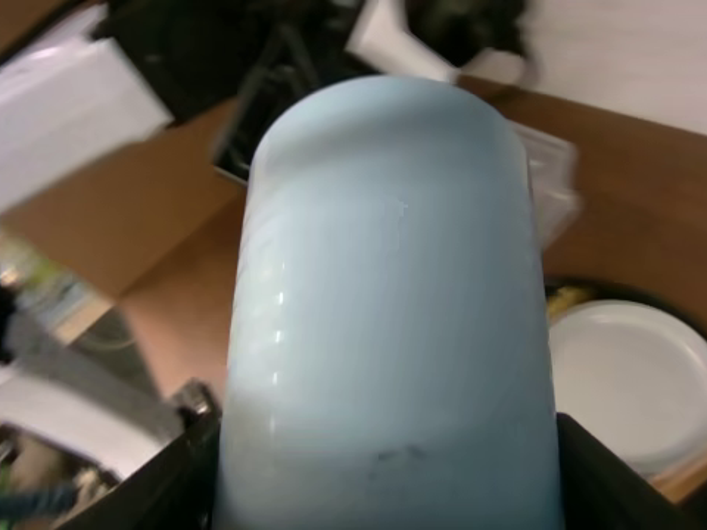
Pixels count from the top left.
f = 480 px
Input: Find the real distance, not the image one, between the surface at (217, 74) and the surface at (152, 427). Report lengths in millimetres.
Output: about 338 millimetres
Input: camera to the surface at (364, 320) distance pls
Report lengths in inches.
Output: about 3.0 inches
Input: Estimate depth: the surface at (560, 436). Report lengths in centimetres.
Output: about 8.3 centimetres
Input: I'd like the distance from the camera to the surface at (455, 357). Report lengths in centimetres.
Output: about 7.5 centimetres
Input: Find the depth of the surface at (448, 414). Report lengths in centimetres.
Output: about 7.3 centimetres
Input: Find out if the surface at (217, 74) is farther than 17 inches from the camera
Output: no
